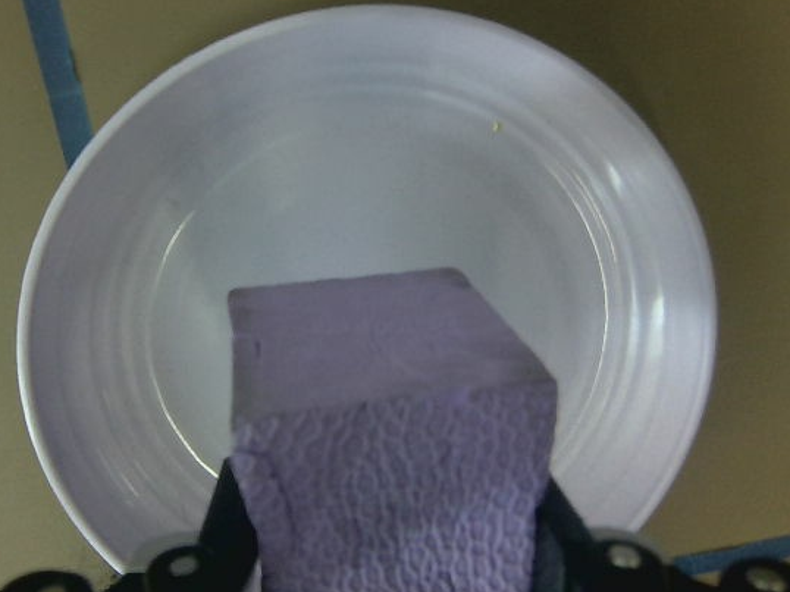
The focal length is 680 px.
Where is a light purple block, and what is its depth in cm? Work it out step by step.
Location: (395, 413)
Edges: (235, 435), (552, 432)
Size in the image = sqrt((552 - 235)^2 + (435 - 432)^2) = 317 px
Actual size ≈ 5.6 cm
Distance from the camera = focal length * actual size / size in the image = 680 * 5.6 / 317 = 12.0 cm
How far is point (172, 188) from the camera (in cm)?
19.5
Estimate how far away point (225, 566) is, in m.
0.11
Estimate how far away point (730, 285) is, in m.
0.22
